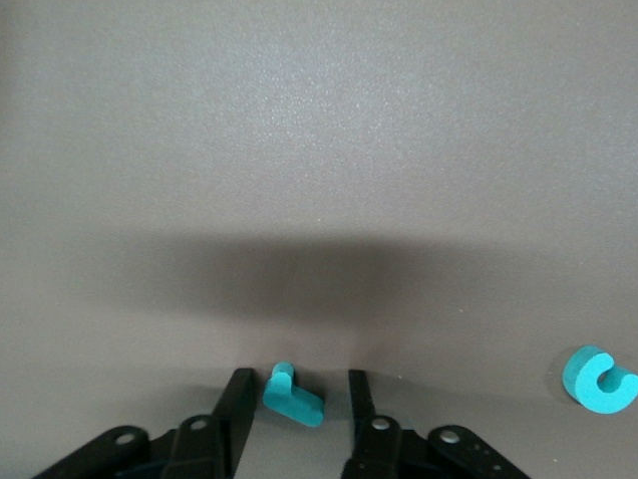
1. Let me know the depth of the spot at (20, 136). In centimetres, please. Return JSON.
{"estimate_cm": 14.2}
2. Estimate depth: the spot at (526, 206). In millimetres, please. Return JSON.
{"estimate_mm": 143}
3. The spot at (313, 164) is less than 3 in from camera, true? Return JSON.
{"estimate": false}
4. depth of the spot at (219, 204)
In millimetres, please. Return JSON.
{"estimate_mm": 144}
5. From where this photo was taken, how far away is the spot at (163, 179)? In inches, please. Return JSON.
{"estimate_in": 5.6}
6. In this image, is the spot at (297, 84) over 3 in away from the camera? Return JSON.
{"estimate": true}
